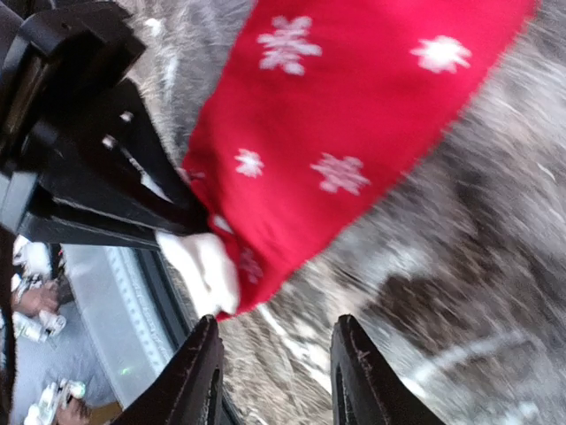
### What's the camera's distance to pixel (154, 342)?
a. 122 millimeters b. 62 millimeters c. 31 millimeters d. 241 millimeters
d

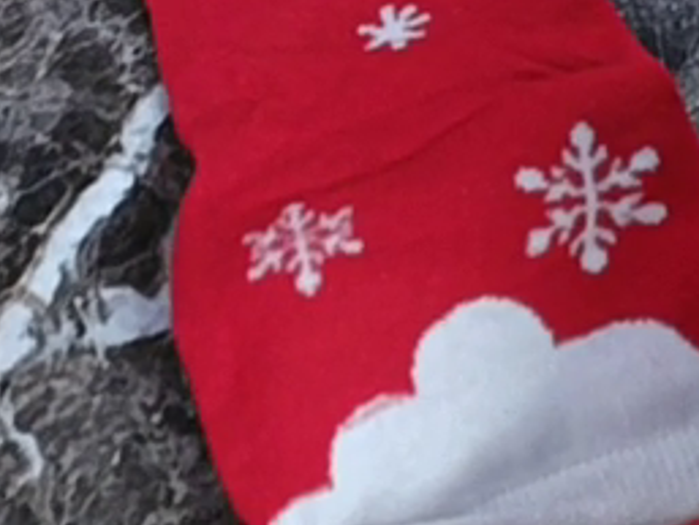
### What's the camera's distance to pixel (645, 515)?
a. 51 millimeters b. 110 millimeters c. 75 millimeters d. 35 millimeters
b

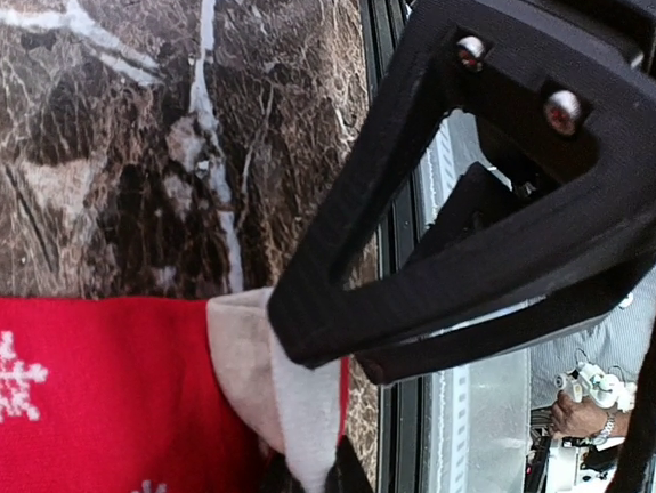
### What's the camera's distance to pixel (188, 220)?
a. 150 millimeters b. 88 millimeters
b

